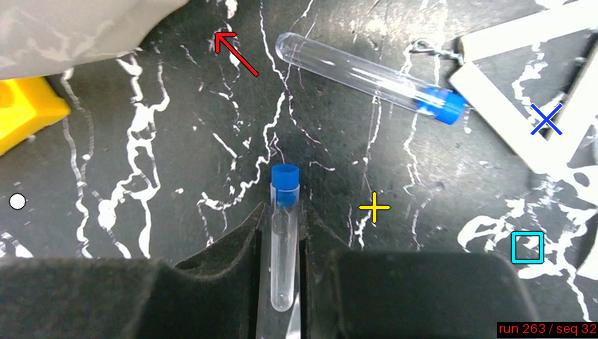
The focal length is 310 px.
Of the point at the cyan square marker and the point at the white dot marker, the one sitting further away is the point at the white dot marker.
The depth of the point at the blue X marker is 13.2 cm.
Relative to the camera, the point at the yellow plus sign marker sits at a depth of 16.0 cm.
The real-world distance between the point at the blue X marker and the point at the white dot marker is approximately 30.7 cm.
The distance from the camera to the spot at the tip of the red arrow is 14.4 cm.
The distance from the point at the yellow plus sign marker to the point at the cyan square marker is 7.9 cm.
